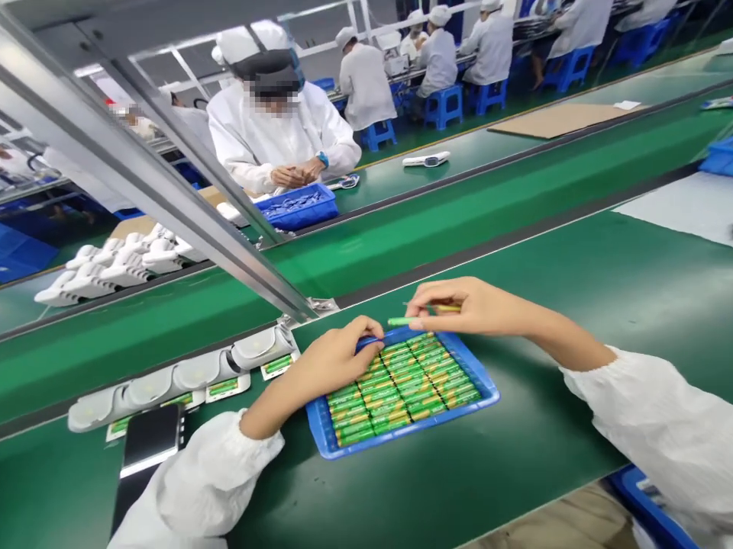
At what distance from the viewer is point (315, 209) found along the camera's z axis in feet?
2.186

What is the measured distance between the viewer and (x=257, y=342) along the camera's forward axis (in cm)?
34.2

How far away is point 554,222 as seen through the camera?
52.1 cm

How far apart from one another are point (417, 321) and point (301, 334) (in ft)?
0.885

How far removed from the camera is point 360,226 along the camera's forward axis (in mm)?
637

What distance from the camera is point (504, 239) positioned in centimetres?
51.3

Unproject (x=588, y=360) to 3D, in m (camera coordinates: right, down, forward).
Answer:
(0.204, 0.104, 0.225)

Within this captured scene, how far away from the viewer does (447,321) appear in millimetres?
250

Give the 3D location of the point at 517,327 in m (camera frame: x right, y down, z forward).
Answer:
(0.149, 0.070, 0.241)

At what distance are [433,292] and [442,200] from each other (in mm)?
499

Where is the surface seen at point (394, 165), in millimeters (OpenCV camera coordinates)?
(107, -548, 925)

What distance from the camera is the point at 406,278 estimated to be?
48.9 centimetres

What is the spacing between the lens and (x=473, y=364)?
10.73 inches

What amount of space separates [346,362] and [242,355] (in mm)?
169

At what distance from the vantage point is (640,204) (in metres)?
0.500

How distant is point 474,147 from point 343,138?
478mm
